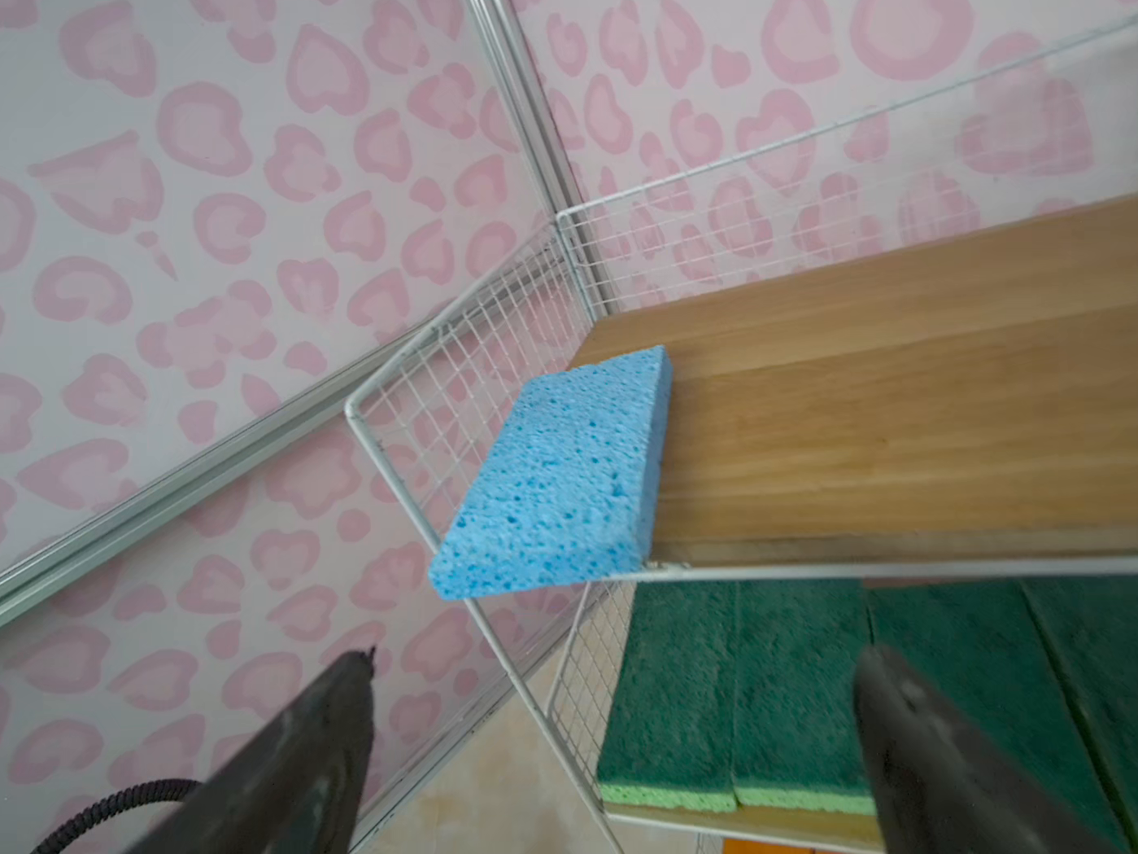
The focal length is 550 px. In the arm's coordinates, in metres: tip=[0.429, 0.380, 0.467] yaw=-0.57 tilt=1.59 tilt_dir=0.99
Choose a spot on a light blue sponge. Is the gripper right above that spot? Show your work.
Light blue sponge: at (561, 478)
Where the gripper would land: (682, 825)
Offset right in the image ≈ -0.028 m
Offset up in the image ≈ 0.102 m
Image right, in the arm's axes = (cos(yaw), sin(yaw)) = (cos(-0.57), sin(-0.57)) = (0.842, -0.540)
Image up, in the arm's axes = (-sin(yaw), cos(yaw)) = (0.540, 0.842)
Move = offset right × image right + offset up × image up = -0.028 × (0.842, -0.540) + 0.102 × (0.540, 0.842) = (0.032, 0.101) m
Goal = tip + move = (0.429, 0.380) + (0.032, 0.101) = (0.461, 0.481) m
Length of the move = √(0.032² + 0.101²) = 0.106 m
Lined up (within 0.02 m)? 0.106 ≥ 0.02, so no
